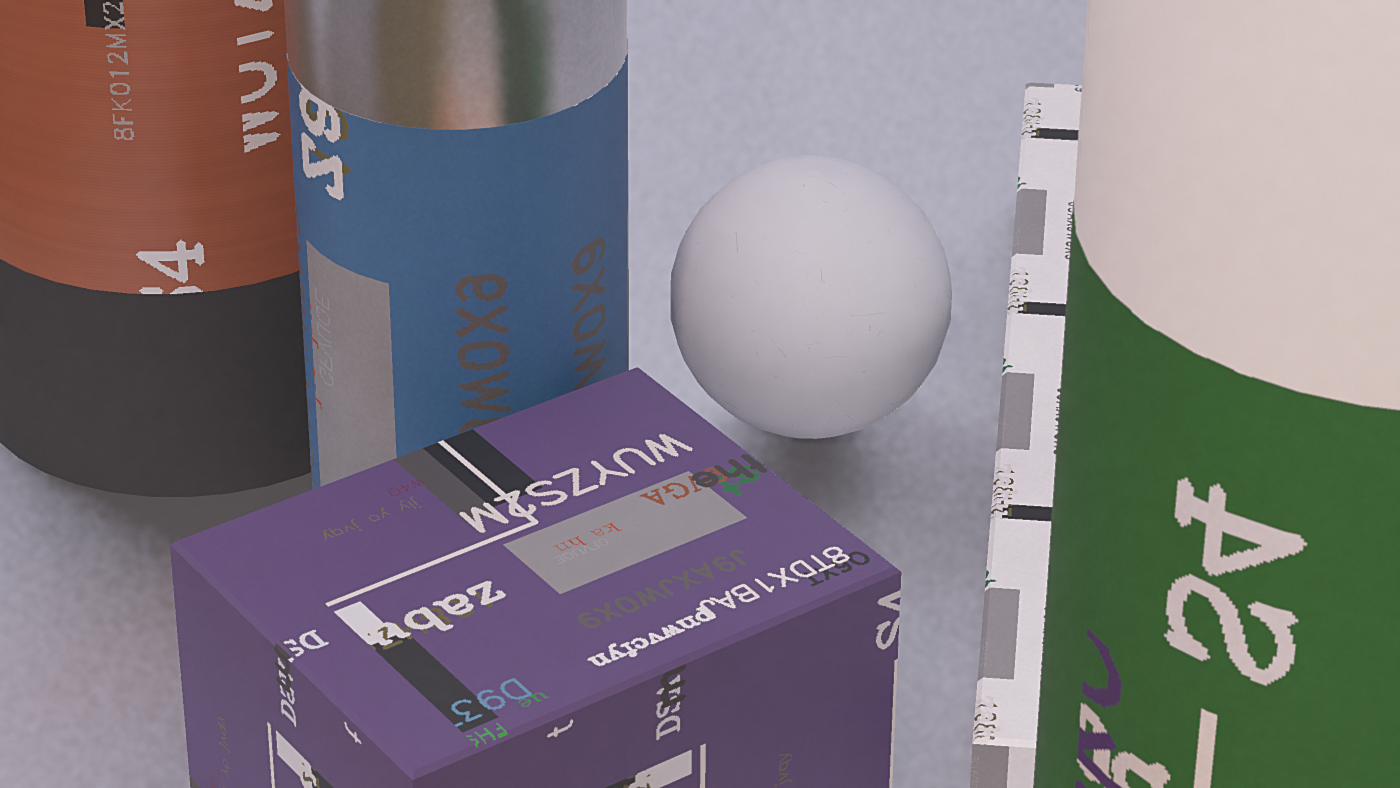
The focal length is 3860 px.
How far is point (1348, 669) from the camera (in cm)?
41.7
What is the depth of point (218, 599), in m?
0.547
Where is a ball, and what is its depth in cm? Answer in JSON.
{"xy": [810, 297], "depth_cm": 63.2}
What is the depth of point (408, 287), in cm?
57.7
